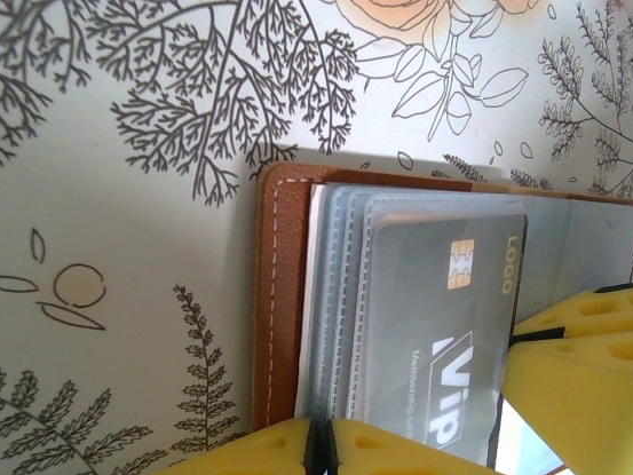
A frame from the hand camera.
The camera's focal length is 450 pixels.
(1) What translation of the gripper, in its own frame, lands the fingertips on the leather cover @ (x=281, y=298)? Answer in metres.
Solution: 0.008m to the left, 0.030m up, 0.007m forward
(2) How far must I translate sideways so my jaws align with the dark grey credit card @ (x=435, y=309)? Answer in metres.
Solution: 0.027m to the right
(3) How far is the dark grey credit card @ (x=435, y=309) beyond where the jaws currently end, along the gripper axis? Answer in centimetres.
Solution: 2.3cm
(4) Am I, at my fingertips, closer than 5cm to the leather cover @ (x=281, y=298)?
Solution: yes
